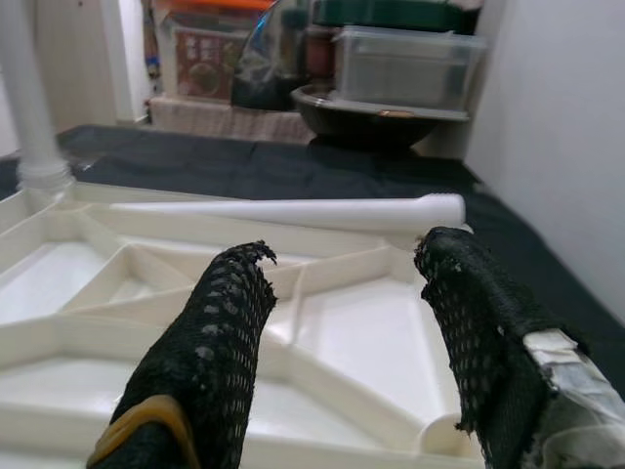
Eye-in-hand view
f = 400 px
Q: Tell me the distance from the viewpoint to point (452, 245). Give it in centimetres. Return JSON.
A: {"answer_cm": 8.5}
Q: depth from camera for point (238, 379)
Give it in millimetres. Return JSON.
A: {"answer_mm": 68}
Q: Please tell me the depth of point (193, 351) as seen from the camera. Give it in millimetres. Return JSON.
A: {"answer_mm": 62}
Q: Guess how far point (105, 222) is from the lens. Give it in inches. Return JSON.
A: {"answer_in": 15.5}
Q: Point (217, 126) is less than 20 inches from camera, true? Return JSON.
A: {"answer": false}
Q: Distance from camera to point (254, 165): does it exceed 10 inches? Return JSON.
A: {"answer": true}
